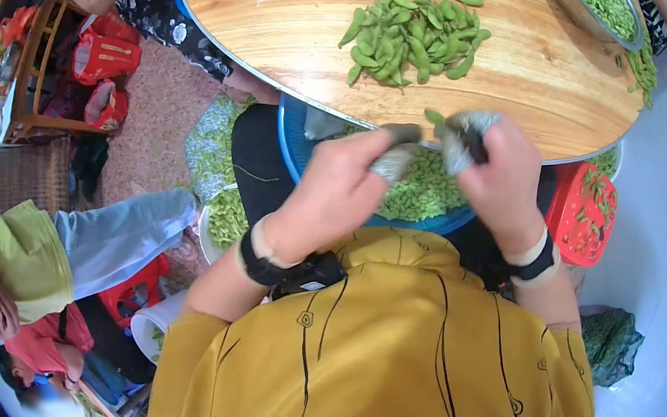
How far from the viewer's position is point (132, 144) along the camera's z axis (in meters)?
1.172

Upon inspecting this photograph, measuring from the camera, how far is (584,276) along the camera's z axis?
143.6 centimetres

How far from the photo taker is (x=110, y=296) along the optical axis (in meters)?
0.847

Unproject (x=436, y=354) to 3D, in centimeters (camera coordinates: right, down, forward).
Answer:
(7.8, 11.6, 17.5)

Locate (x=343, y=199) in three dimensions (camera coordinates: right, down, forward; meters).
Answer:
(0.007, -0.007, 0.197)

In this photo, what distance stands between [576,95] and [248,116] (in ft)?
1.902

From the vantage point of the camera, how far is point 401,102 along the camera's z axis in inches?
10.83

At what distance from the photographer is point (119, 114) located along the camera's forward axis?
3.642ft

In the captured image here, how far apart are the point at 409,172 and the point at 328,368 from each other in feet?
1.252

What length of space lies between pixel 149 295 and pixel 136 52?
1383 millimetres

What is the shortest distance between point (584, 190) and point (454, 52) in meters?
0.656

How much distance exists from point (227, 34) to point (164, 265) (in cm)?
130.4

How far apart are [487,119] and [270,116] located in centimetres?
41.1

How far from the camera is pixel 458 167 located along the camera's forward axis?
203 mm

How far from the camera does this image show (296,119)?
0.464 m

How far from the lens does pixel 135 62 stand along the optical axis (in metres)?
1.060

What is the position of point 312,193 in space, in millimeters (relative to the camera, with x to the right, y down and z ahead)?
(-16, -12, 202)

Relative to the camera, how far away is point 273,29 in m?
0.281
